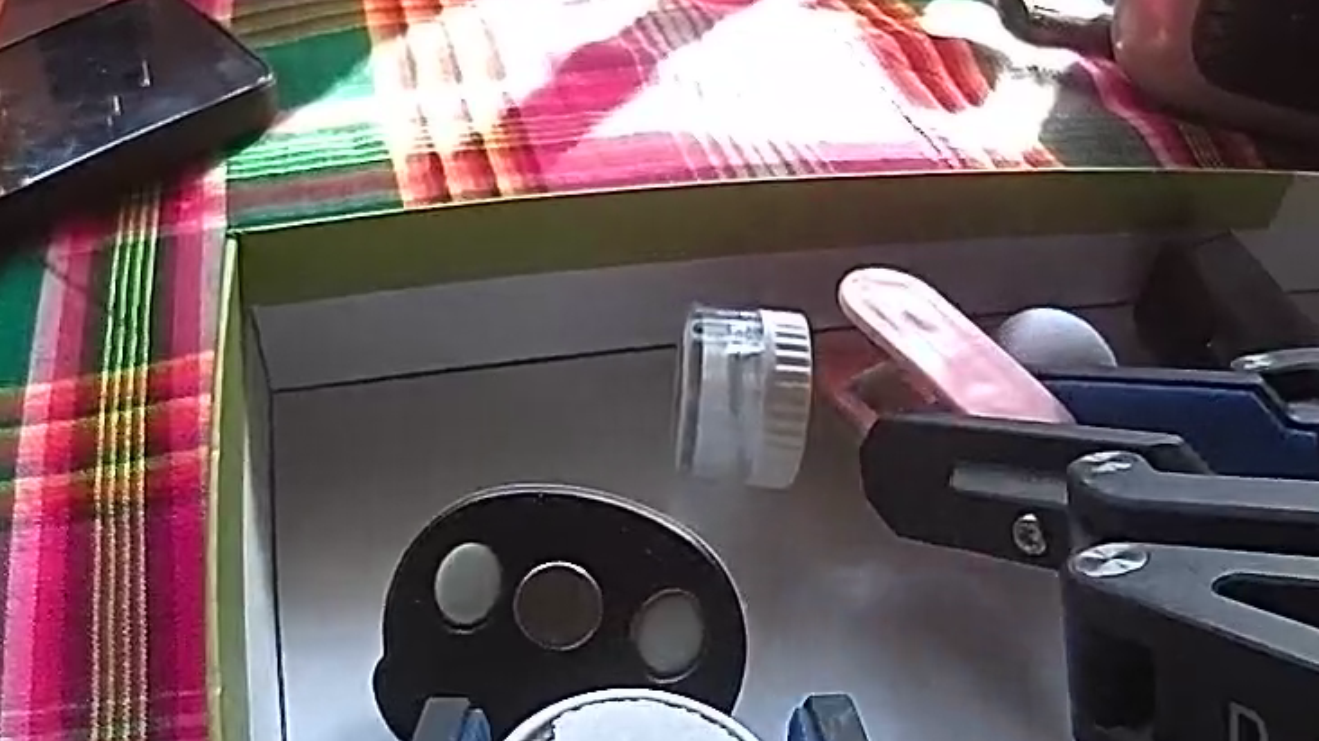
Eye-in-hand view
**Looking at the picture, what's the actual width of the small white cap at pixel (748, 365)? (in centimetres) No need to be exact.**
approx. 2 centimetres

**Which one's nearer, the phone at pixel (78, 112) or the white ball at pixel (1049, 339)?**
the white ball

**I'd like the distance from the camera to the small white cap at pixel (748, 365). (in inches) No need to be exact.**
approx. 6 inches

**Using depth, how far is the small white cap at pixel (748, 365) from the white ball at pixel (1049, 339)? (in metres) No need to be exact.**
approx. 0.05 metres

